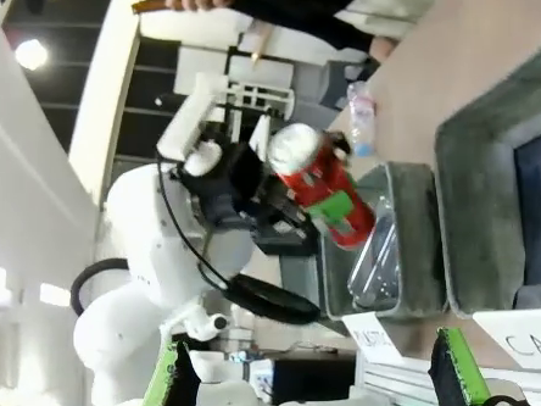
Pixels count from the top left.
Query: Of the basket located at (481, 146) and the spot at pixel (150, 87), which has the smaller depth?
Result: the basket located at (481, 146)
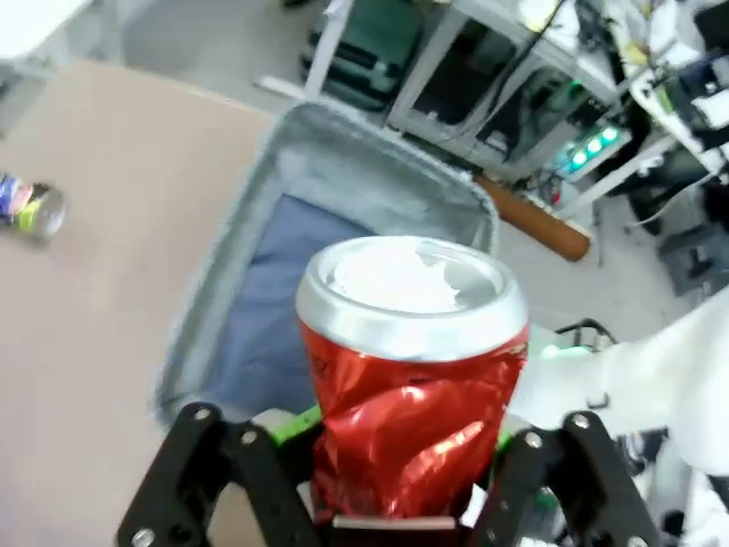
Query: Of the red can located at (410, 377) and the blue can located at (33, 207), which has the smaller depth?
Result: the red can
